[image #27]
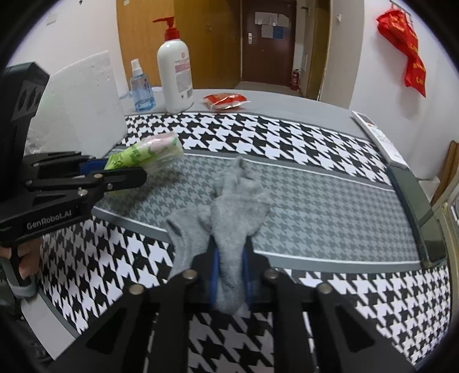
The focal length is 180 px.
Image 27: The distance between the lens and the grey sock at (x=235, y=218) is 12 centimetres.
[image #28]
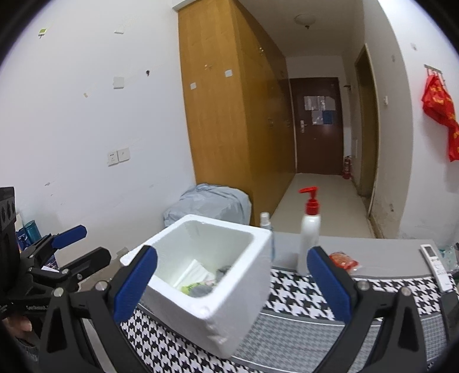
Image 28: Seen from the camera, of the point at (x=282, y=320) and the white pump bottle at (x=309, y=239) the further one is the white pump bottle at (x=309, y=239).
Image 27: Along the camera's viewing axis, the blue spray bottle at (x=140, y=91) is 30 centimetres out.
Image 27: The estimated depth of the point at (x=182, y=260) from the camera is 12 centimetres.
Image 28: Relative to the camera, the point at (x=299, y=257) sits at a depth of 34 centimetres.
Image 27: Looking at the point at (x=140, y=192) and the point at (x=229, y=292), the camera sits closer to the point at (x=229, y=292).
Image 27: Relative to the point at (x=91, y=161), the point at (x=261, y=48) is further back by 240 centimetres.
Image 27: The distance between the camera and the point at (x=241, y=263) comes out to 10 centimetres.
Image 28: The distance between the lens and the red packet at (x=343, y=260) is 33 centimetres.
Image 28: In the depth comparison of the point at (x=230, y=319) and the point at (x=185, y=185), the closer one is the point at (x=230, y=319).
